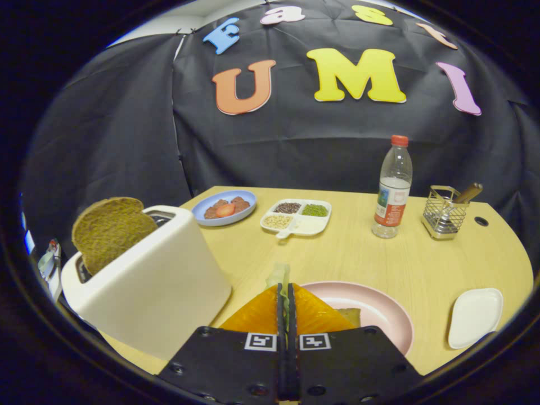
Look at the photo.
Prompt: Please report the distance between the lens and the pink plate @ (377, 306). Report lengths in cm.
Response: 16.5 centimetres

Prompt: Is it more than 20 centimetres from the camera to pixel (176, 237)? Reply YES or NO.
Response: NO

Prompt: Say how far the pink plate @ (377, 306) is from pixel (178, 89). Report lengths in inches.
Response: 48.0 inches

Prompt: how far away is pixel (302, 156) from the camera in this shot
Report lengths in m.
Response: 0.681 metres

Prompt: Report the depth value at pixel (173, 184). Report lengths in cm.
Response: 87.6 centimetres

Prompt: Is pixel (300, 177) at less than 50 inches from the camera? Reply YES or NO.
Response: YES

